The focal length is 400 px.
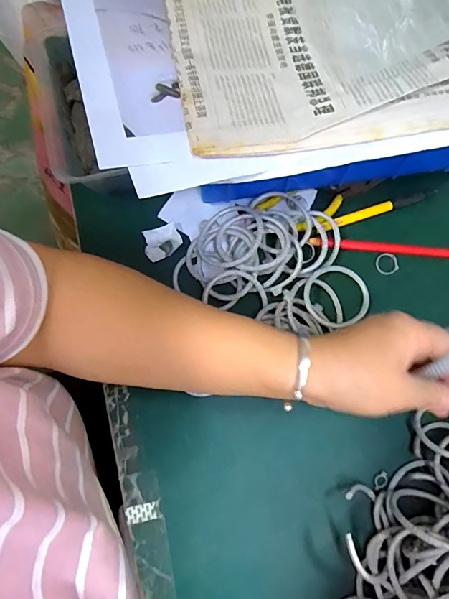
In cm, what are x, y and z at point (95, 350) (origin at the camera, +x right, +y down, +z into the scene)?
(-8.5, 3.4, 26.7)

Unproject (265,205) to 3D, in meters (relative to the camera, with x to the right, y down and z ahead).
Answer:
(0.040, -0.092, 0.388)

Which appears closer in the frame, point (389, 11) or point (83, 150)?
point (389, 11)

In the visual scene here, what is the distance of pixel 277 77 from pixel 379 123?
0.087 m

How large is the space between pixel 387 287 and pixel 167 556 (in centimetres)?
29.6

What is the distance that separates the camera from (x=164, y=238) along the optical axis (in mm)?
383

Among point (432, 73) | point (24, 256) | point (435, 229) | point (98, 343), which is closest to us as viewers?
point (24, 256)

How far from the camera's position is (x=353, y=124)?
0.958 ft

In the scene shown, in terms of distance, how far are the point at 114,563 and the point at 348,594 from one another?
183 millimetres

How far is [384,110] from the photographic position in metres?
0.293

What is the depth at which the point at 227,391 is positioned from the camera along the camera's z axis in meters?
0.276

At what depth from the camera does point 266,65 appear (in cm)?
31.3

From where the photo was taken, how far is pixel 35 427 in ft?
0.831

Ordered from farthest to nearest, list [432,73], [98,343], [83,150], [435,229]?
1. [435,229]
2. [83,150]
3. [432,73]
4. [98,343]

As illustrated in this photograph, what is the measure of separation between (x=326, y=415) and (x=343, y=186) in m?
0.216

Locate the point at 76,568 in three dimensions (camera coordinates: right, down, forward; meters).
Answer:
(-0.093, 0.169, 0.258)

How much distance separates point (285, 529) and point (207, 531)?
0.063 m

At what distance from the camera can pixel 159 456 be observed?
33.7cm

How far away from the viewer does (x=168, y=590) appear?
0.315m

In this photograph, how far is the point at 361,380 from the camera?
24.4cm

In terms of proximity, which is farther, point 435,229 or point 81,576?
point 435,229
